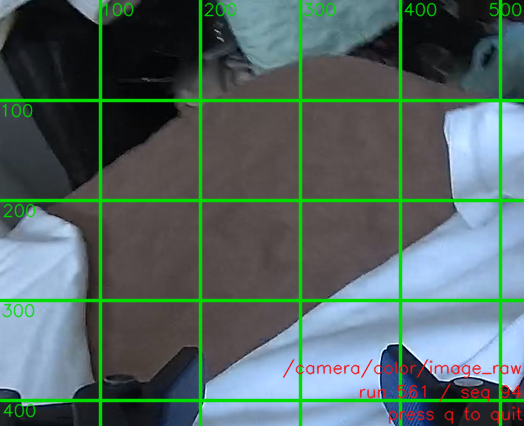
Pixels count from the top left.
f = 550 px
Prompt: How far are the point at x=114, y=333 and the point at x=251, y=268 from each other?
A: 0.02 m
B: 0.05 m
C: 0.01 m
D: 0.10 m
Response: D

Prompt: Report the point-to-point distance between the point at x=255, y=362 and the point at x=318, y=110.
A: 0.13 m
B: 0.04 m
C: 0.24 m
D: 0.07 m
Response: C

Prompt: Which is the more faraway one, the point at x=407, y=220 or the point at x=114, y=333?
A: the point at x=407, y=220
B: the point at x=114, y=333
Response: B

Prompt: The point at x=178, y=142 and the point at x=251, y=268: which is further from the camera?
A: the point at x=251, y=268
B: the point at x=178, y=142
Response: B

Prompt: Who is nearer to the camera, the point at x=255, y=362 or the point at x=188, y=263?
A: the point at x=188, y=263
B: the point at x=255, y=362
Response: B

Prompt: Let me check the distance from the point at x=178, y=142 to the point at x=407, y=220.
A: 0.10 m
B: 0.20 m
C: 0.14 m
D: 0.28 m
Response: D

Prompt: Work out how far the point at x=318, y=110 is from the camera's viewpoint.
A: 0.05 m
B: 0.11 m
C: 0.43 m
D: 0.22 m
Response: C

